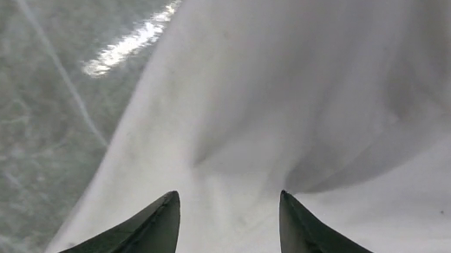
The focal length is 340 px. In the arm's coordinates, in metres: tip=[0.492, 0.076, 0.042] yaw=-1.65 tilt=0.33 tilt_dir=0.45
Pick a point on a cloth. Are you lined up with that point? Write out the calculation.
Cloth: pixel (340, 79)
Spot straight below the gripper: (239, 164)
Gap right in the image ≈ 0.042 m
Gap up in the image ≈ 0.048 m
Image right, in the arm's axes = (cos(yaw), sin(yaw)) = (cos(-1.65), sin(-1.65)) = (-0.079, -0.997)
Image up, in the arm's axes = (-sin(yaw), cos(yaw)) = (0.997, -0.079)
Move = gap right * image right + gap up * image up = 0.042 * (-0.079, -0.997) + 0.048 * (0.997, -0.079) = (0.045, -0.046) m
Target = tip + move = (0.492, 0.076) + (0.045, -0.046) = (0.537, 0.030) m
Distance to move = sqrt(0.045^2 + (-0.046)^2) = 0.064 m
Lined up (within 0.02 m)? 0.064 >= 0.02, so no
